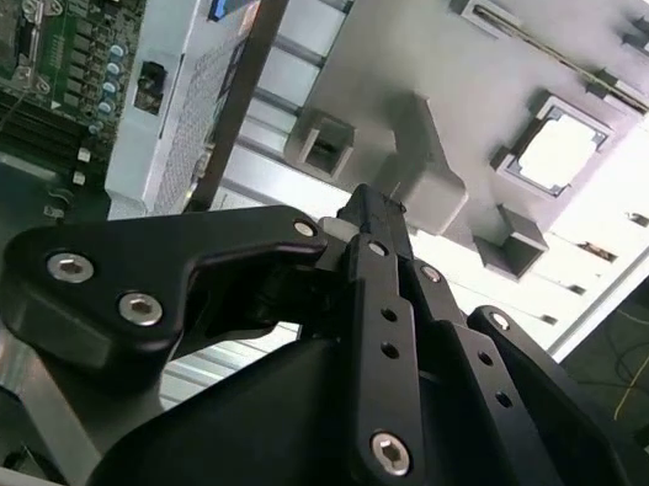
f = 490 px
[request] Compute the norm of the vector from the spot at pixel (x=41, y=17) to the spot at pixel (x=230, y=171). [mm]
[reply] 158 mm
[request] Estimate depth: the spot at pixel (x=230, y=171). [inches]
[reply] 15.3 in
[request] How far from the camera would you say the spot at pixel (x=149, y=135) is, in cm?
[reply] 19.5 cm
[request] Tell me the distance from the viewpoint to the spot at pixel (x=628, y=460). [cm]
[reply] 8.4 cm
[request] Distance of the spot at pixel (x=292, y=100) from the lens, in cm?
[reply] 35.4 cm
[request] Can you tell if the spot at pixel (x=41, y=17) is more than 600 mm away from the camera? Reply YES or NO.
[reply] NO
